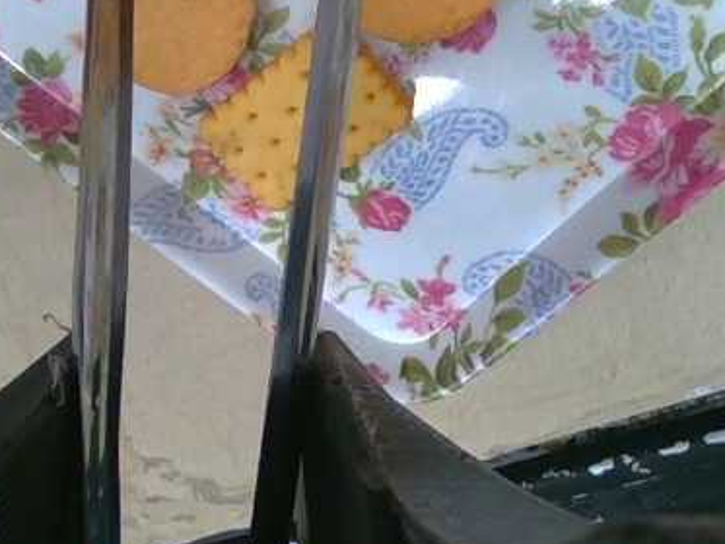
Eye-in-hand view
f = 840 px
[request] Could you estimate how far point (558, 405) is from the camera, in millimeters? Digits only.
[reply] 254
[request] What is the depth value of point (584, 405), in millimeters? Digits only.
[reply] 253
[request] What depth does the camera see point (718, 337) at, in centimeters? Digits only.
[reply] 23.5
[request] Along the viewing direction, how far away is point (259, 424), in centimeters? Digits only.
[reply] 27.4
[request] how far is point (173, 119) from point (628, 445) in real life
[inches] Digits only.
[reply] 6.3
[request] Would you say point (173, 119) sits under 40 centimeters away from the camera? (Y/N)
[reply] Y
